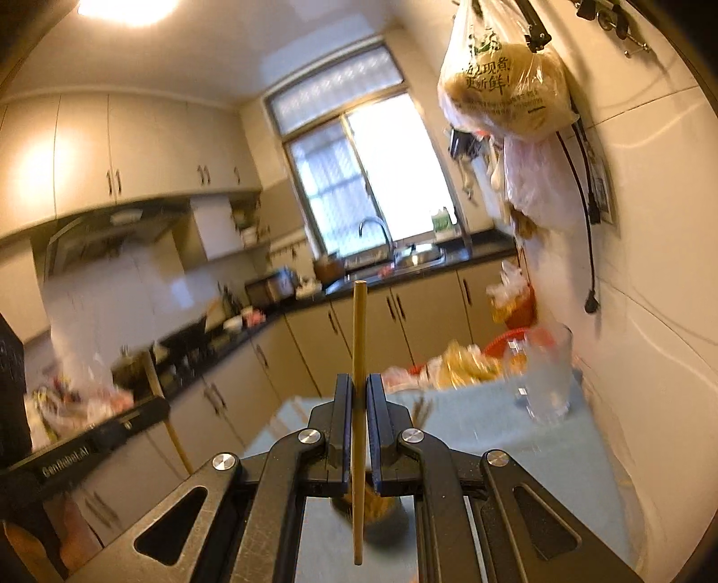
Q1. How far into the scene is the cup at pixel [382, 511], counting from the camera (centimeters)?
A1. Approximately 24 cm.

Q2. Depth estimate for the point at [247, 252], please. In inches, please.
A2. Around 90 in.

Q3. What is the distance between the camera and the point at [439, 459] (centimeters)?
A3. It's 6 cm away.

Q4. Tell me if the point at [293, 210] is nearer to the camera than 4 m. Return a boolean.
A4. True

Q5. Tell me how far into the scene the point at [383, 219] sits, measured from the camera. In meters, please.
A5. The point at [383, 219] sits about 1.96 m away.

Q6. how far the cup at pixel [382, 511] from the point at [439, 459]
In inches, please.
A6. I'd say 10 in.

